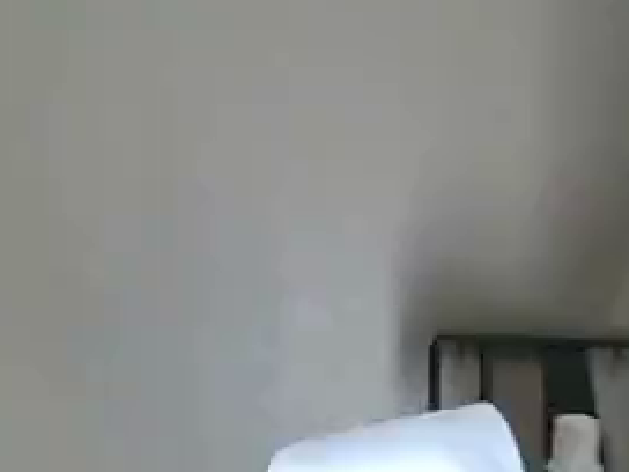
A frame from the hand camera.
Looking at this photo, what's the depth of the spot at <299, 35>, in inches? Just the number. 17.9
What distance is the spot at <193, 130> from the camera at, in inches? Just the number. 18.6
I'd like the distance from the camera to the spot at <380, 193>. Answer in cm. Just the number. 45.1
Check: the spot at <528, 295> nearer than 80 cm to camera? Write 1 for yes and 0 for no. 1
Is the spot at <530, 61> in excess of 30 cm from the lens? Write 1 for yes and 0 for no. 1
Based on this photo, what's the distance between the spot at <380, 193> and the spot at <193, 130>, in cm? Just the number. 10.1
